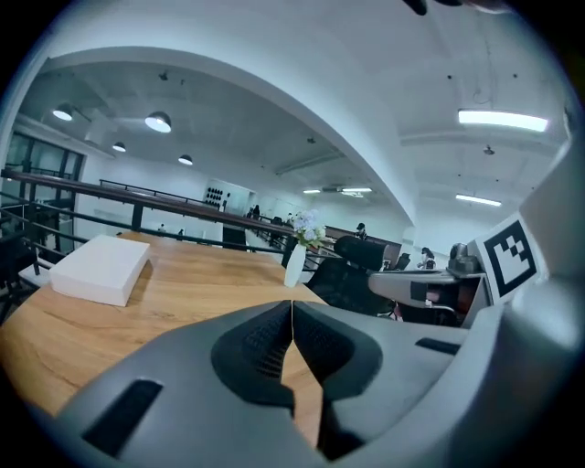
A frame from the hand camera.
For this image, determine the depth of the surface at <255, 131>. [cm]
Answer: Around 339.6 centimetres
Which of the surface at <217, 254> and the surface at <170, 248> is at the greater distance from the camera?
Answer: The surface at <217, 254>
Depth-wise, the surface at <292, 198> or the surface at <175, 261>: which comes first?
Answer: The surface at <175, 261>
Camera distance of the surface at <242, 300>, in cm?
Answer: Around 44.7 centimetres
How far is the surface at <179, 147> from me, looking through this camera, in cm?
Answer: Around 383.2 centimetres
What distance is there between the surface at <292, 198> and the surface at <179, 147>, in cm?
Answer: Around 502.0 centimetres
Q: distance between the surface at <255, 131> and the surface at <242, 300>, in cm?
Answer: Around 447.7 centimetres
